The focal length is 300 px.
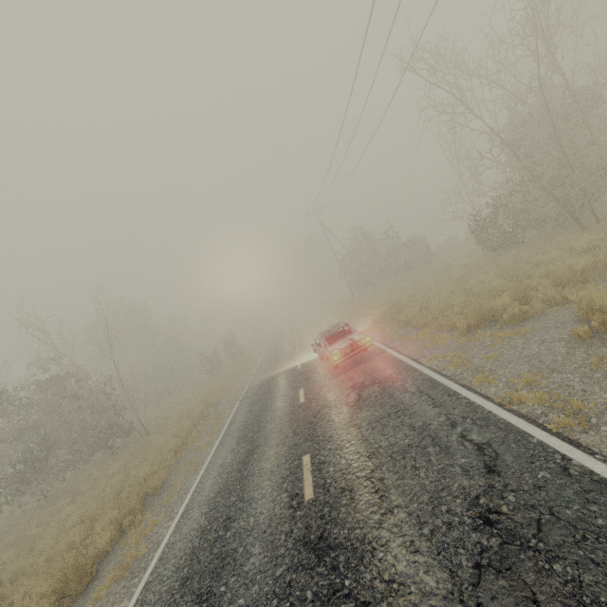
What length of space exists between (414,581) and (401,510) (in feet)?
3.15

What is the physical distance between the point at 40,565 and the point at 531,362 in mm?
14121

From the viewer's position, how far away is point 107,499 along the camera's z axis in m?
11.0

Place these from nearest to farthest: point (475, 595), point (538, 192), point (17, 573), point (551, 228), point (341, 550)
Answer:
point (475, 595) → point (341, 550) → point (17, 573) → point (538, 192) → point (551, 228)

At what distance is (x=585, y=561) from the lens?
2.74 meters

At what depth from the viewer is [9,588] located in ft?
26.0

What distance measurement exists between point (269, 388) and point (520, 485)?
11899 mm

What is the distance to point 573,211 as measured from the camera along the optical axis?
13.7 metres

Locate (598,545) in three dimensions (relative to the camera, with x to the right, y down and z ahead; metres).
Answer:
(2.72, 2.23, 2.80)

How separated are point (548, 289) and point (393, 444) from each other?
7.11 metres

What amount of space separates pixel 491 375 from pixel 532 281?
5401 millimetres

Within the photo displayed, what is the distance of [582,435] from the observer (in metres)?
4.13

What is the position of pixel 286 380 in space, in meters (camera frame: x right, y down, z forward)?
(-0.78, 3.64, 14.28)

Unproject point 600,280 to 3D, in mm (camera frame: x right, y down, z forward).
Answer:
(8633, -675, 8812)

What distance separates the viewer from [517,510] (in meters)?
3.45

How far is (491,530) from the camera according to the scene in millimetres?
3369

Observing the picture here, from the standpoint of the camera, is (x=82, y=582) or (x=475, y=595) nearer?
(x=475, y=595)

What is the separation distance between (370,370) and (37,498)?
17.1 m

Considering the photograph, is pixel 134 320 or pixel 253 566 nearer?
pixel 253 566

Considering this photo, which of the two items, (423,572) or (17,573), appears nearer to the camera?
(423,572)

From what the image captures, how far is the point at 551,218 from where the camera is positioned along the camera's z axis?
15211 mm

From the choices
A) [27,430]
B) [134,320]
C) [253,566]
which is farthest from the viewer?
[134,320]

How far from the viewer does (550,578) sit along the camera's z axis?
2.74 m
